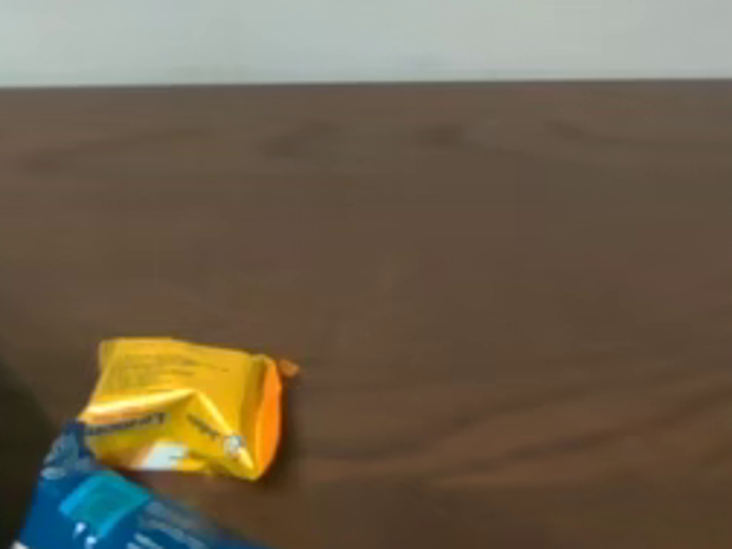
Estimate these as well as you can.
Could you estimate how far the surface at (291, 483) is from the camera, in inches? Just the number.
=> 12.7
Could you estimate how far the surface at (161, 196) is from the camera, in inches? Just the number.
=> 18.9
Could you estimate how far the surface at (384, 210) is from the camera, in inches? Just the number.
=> 18.5
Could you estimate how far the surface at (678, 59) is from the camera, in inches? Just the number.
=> 24.1
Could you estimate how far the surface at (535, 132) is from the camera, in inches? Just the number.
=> 21.5
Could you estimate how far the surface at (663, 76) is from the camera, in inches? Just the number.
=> 24.3
